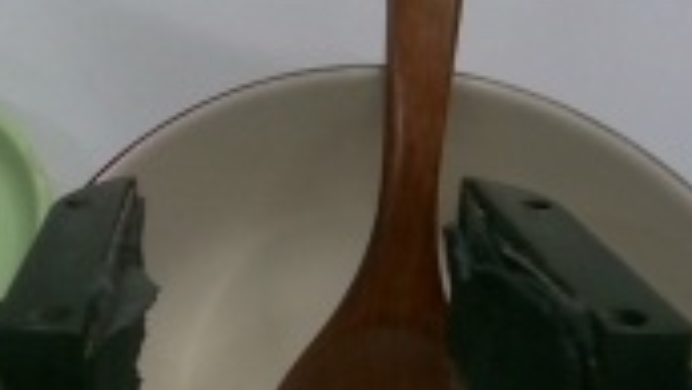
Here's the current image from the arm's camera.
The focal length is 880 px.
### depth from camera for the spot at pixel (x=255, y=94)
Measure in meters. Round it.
0.14

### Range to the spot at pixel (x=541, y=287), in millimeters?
85

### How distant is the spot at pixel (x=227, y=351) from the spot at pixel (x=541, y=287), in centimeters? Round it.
9

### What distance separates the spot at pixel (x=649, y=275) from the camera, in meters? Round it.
0.14

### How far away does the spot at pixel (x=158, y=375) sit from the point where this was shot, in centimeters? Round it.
16

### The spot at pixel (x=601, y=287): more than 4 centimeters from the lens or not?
Yes

